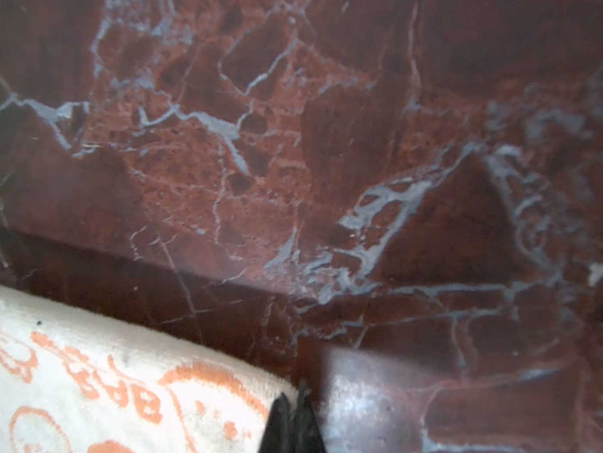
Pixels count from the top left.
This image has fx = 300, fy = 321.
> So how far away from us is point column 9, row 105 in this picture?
13.7 centimeters
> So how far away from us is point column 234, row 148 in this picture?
11.1 centimeters
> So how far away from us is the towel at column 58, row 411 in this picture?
15.0 centimeters
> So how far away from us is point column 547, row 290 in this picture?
9.2 centimeters
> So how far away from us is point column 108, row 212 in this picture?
13.1 centimeters
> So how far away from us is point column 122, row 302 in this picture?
13.6 centimeters
